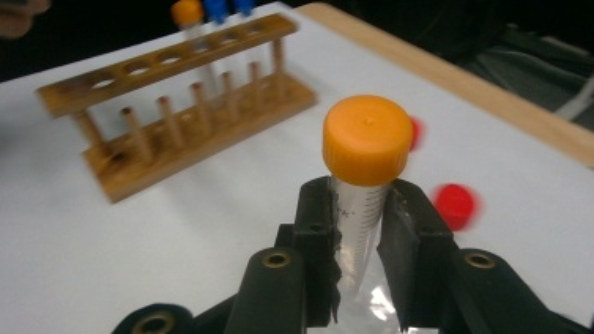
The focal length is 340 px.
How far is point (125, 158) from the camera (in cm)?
32.1
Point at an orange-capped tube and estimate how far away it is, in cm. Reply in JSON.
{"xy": [367, 129], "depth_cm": 6.2}
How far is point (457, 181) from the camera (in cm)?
33.4
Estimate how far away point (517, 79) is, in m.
1.647
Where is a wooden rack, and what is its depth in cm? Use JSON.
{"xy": [161, 147], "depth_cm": 33.2}
